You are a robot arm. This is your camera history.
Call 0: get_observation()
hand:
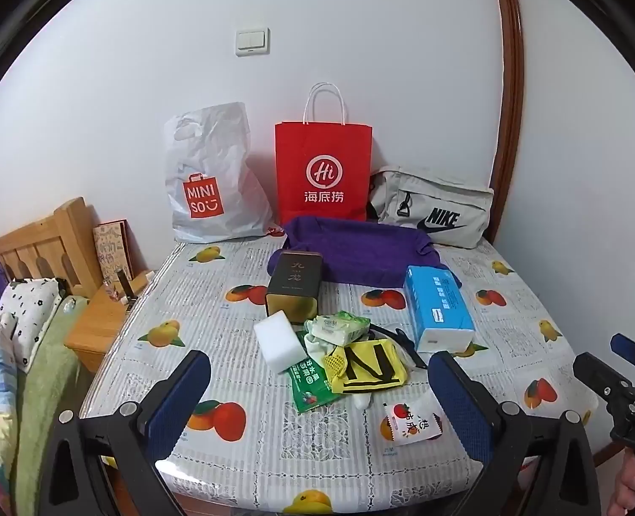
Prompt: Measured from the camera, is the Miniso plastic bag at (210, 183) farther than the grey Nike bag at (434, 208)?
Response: Nope.

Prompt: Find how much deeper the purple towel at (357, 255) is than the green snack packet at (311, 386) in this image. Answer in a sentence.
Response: How much farther the purple towel at (357, 255) is than the green snack packet at (311, 386) from the camera: 28.0 cm.

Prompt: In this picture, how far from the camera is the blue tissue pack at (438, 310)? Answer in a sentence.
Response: The distance between the lens and the blue tissue pack at (438, 310) is 35.3 cm.

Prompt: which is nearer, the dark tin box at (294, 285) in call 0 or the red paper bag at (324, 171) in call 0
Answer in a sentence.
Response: When the dark tin box at (294, 285) in call 0 and the red paper bag at (324, 171) in call 0 are compared by distance to the camera, the closer is the dark tin box.

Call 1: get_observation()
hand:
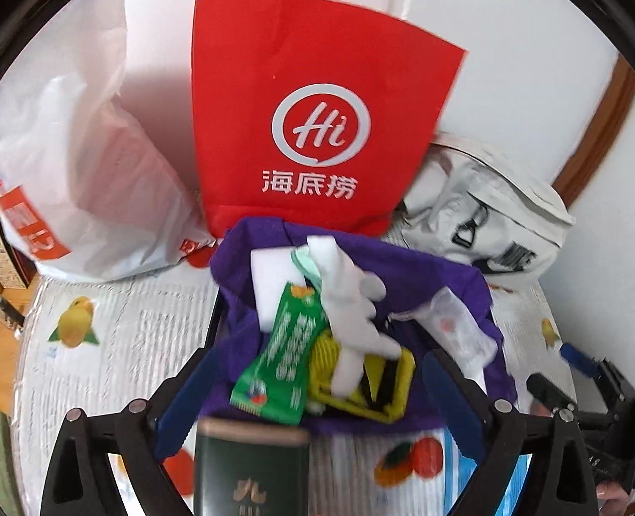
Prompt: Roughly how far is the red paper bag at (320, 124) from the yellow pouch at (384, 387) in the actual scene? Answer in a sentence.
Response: The direct distance between the red paper bag at (320, 124) and the yellow pouch at (384, 387) works out to 24.0 cm.

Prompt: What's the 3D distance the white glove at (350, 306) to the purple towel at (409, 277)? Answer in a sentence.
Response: The real-world distance between the white glove at (350, 306) and the purple towel at (409, 277) is approximately 16.2 cm.

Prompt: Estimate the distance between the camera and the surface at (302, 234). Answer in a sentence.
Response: The distance from the camera to the surface at (302, 234) is 29.6 cm.

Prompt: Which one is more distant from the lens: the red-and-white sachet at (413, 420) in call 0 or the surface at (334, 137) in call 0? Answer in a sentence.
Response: For the red-and-white sachet at (413, 420) in call 0 versus the surface at (334, 137) in call 0, the deeper object is the surface at (334, 137) in call 0.

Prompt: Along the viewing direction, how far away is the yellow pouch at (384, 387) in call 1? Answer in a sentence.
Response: In camera coordinates, the yellow pouch at (384, 387) in call 1 has a depth of 21.0 cm.

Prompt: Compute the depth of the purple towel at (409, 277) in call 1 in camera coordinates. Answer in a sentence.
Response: The distance from the camera to the purple towel at (409, 277) in call 1 is 32.5 cm.

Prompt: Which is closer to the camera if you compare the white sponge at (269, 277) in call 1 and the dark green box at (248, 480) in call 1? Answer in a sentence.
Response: Of the white sponge at (269, 277) in call 1 and the dark green box at (248, 480) in call 1, the one in front from the camera's view is the dark green box.

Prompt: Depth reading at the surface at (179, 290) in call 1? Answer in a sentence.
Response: The range from the camera to the surface at (179, 290) in call 1 is 25.5 cm.

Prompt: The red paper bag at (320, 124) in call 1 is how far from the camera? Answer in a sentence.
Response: Looking through the camera, the red paper bag at (320, 124) in call 1 is about 20.6 cm away.

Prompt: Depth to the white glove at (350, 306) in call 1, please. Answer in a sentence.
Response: The estimated depth of the white glove at (350, 306) in call 1 from the camera is 19.6 cm.

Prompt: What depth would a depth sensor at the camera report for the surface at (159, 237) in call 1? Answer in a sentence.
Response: The distance between the lens and the surface at (159, 237) in call 1 is 23.5 cm.

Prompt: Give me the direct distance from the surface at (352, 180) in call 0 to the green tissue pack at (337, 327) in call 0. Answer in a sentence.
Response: The real-world distance between the surface at (352, 180) in call 0 and the green tissue pack at (337, 327) in call 0 is approximately 41.4 cm.

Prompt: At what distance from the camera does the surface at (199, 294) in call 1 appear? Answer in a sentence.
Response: Looking through the camera, the surface at (199, 294) in call 1 is about 25.8 cm away.

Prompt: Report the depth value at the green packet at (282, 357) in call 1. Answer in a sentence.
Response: Measured from the camera, the green packet at (282, 357) in call 1 is 19.6 cm away.

